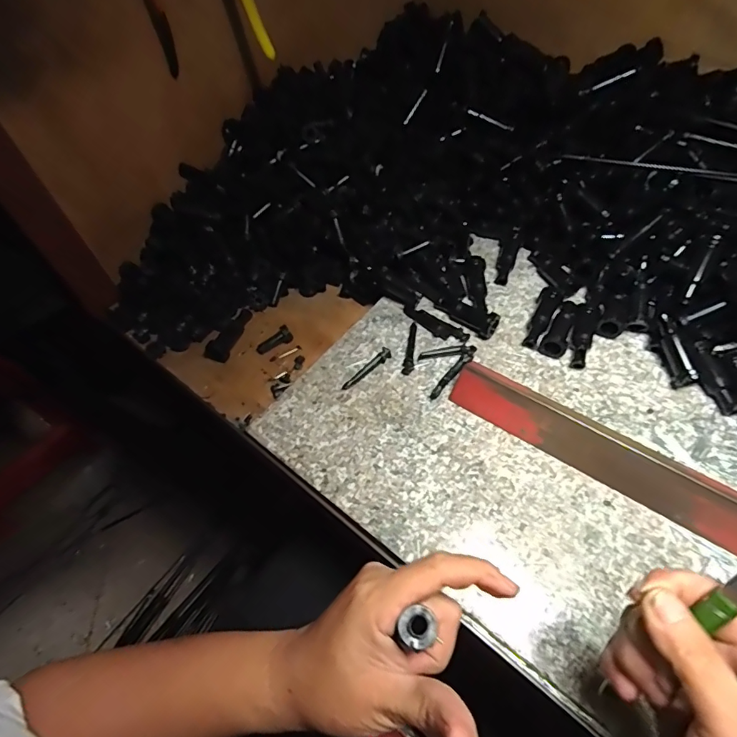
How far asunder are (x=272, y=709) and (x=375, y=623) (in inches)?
3.10

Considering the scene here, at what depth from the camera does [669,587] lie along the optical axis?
0.219 meters

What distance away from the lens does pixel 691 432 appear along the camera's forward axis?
0.391 meters

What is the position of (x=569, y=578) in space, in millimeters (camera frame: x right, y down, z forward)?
(144, 150, 332)

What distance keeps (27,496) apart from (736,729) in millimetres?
1563

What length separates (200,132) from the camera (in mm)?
525

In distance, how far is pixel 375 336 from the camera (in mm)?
468

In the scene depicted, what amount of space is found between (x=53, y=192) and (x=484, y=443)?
457 mm

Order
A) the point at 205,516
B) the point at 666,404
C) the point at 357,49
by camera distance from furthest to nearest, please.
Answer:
the point at 205,516
the point at 357,49
the point at 666,404

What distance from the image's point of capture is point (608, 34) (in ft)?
1.798

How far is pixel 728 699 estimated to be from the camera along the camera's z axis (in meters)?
0.187

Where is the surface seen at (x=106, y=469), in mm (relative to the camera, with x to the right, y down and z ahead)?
(-753, 292, 1335)

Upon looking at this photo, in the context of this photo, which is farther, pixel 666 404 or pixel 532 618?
pixel 666 404

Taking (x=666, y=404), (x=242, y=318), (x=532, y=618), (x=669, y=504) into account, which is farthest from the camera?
(x=242, y=318)

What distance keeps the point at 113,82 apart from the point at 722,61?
61.8 cm

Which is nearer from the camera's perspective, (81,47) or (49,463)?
(81,47)

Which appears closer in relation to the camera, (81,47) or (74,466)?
(81,47)

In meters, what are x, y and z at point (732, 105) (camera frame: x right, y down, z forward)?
(0.380, -0.274, 0.484)

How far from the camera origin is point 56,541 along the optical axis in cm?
120.2

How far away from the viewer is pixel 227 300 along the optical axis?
1.749ft

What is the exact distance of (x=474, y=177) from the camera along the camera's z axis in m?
0.551

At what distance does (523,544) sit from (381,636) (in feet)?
0.550

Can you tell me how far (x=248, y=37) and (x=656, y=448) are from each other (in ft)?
1.866
